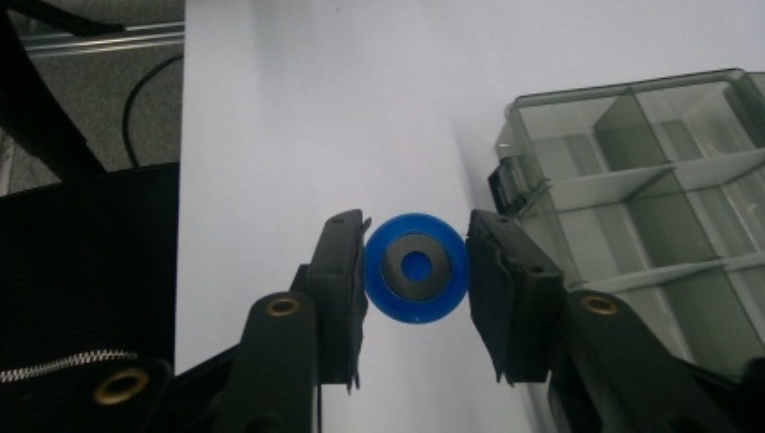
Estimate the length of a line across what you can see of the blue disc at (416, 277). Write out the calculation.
True size ≈ 2.4 cm
Endpoints: (416, 213), (416, 322)
Size in the image = 322 - 213 = 109 px
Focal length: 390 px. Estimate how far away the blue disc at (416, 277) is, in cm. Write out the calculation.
Depth = focal length * true size / size in the image = 390 * 2.4 / 109 = 8.6 cm
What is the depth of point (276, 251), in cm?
20.7
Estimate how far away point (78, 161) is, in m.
0.46
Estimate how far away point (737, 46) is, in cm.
27.1
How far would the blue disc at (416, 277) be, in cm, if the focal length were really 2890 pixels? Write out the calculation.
Depth = focal length * true size / size in the image = 2890 * 2.4 / 109 = 63.6 cm
